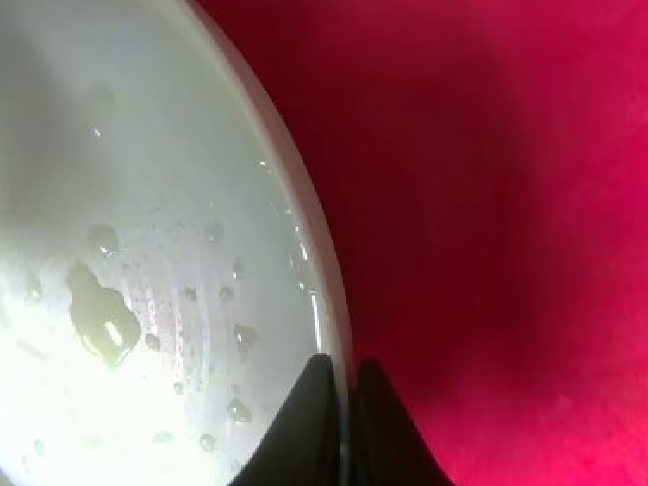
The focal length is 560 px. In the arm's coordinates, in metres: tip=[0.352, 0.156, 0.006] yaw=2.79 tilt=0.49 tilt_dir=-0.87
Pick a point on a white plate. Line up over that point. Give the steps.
White plate: pixel (12, 62)
Spot straight below the gripper: (371, 349)
Offset right in the image: about -0.084 m
Offset up in the image: about 0.053 m
Image right, in the arm's axes = (cos(yaw), sin(yaw)) = (cos(2.79), sin(2.79)) = (-0.939, 0.344)
Image up, in the arm's axes = (-sin(yaw), cos(yaw)) = (-0.344, -0.939)
Move = offset right * image right + offset up * image up = -0.084 * (-0.939, 0.344) + 0.053 * (-0.344, -0.939) = (0.061, -0.079) m
Goal = tip + move = (0.352, 0.156) + (0.061, -0.079) = (0.413, 0.077) m
Distance to move = sqrt(0.061^2 + (-0.079)^2) = 0.100 m
Lined up before moving (within 0.02 m)? 0.100 >= 0.02, so no
